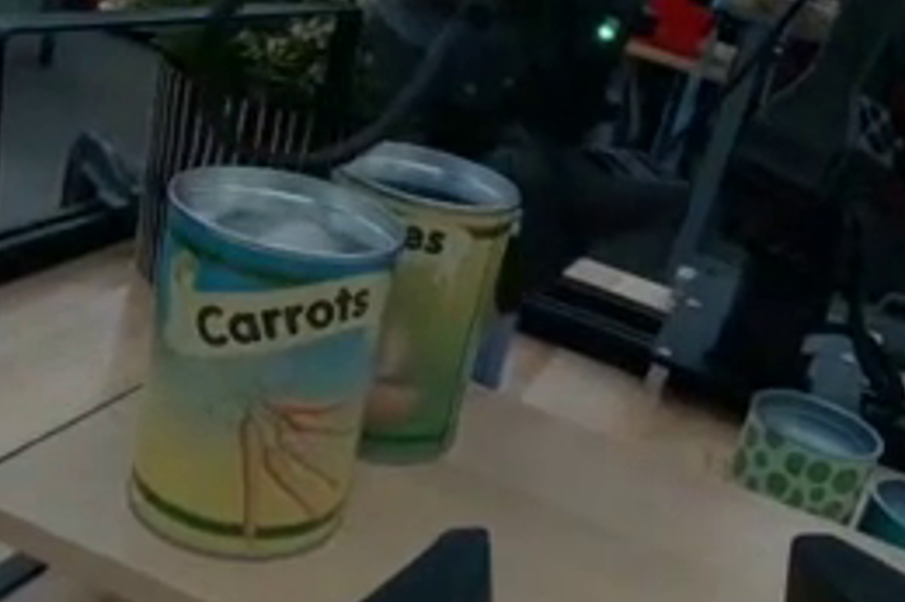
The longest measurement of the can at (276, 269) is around 0.113 m.
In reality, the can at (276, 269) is 0.063 m wide.
